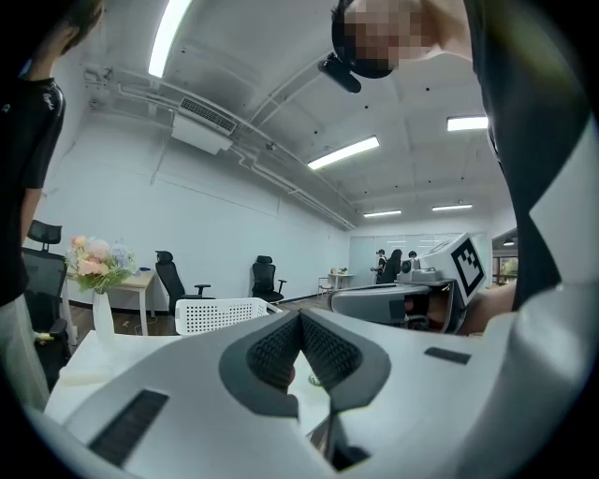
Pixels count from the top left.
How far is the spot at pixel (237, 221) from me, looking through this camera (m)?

2.68

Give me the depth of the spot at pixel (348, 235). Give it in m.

6.04

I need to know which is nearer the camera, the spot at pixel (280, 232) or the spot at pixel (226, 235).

spot at pixel (226, 235)

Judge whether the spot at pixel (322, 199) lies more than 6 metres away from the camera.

no

